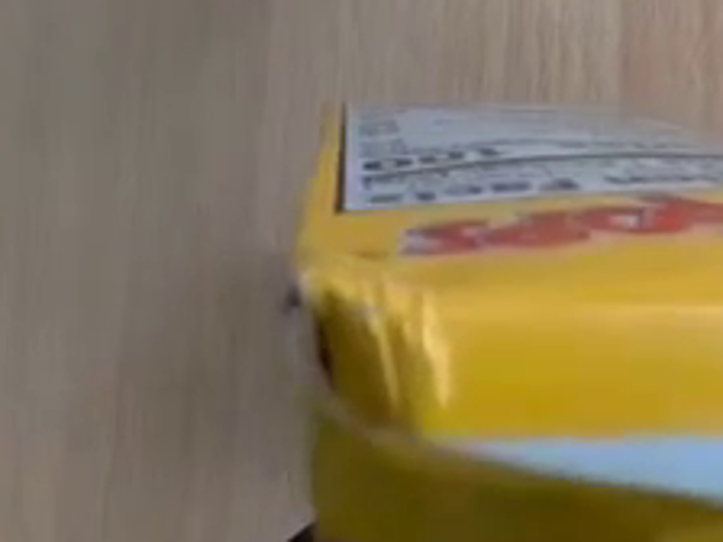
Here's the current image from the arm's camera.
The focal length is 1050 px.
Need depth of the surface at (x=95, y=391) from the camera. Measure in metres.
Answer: 0.182 metres.
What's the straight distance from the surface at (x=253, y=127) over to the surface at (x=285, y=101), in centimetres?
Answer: 0.7 centimetres.
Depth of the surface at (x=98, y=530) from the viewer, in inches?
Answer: 7.3 inches.
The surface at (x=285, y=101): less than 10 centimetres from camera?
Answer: Nope.
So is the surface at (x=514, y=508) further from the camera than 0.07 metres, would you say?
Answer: Nope.
